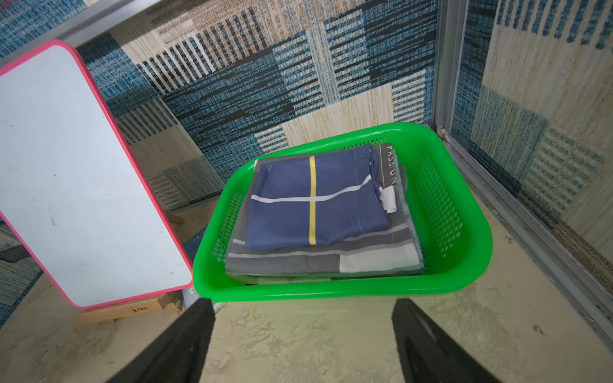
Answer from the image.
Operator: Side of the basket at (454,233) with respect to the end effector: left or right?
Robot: Horizontally, the basket is offset from the gripper to the right.
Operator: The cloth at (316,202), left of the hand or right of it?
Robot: Relative to the gripper, the cloth at (316,202) is on the right.
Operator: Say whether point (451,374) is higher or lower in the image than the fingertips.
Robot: In the image, point (451,374) appears lower than the fingertips.
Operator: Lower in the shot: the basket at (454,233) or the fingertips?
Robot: In the shot, the fingertips appear lower than the basket at (454,233).
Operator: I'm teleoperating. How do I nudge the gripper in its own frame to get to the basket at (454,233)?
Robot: In the end effector's own frame, reaching the basket at (454,233) takes a move of 18.3 centimeters to the right, 7.3 centimeters down and 15.1 centimeters forward.
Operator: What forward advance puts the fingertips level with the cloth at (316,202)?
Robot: In the gripper's forward direction, the gap from the tips to the cloth at (316,202) measures 23.8 centimeters.
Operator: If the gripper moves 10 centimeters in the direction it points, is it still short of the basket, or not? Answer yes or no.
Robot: Yes.
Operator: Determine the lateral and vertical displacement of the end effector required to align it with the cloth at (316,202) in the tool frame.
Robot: In the end effector's frame, pointing the fingers straight at the cloth at (316,202) calls for a shift of 1.9 centimeters to the right and 8.4 centimeters down.
